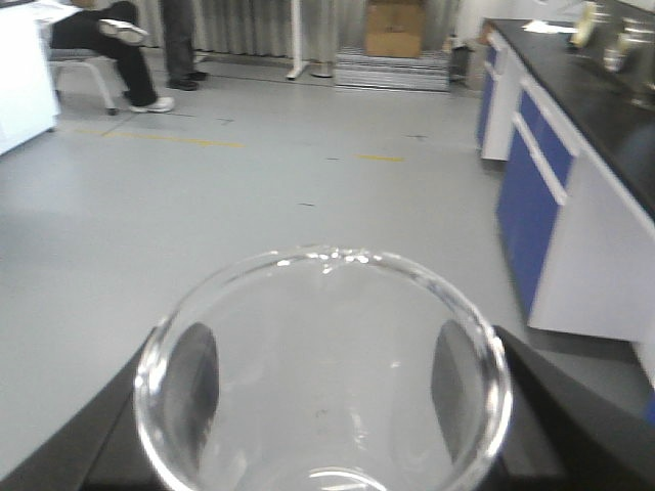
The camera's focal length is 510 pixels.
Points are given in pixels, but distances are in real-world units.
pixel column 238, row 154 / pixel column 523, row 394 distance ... 10 feet
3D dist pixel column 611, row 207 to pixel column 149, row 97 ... 10 feet
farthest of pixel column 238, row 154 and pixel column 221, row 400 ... pixel column 238, row 154
